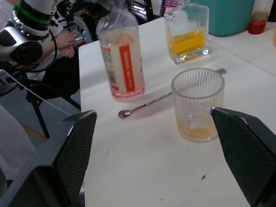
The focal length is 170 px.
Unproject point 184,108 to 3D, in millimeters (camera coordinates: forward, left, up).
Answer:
(228, -63, -10)

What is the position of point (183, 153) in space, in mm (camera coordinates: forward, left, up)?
(257, -69, -80)

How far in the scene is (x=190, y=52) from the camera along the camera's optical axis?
1.410 feet

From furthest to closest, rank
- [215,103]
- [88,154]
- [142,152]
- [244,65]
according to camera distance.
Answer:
[244,65] → [142,152] → [215,103] → [88,154]

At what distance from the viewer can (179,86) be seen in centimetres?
25.3

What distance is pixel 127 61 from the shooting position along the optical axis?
0.249 meters

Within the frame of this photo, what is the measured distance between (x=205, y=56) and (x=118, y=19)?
0.294 m

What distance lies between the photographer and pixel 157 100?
1.166 feet

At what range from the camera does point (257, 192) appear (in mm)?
66

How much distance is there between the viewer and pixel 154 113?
330 millimetres

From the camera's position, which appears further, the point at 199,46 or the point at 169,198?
the point at 199,46

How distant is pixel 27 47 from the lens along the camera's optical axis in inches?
13.24

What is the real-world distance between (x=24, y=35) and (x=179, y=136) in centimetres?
35.5

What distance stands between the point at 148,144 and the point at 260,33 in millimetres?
441

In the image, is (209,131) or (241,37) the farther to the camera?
(241,37)

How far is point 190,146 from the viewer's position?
0.863ft

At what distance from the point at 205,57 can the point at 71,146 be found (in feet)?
1.439
